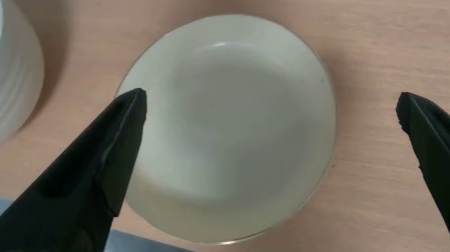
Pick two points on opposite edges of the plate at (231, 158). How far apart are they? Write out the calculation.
Physical span ≈ 14.2 cm
Edge pixels: (219, 16), (238, 241)
Span in pixels = √((238 - 219)² + (241 - 16)²) = 226 px
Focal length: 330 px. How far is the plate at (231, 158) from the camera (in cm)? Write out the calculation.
Depth = focal length · physical span / span in pixels = 330 · 14.2 / 226 = 20.7 cm
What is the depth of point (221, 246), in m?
0.190
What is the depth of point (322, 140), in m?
0.200
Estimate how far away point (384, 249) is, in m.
0.176
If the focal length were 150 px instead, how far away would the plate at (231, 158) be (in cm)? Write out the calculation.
Depth = focal length · physical span / span in pixels = 150 · 14.2 / 226 = 9.4 cm
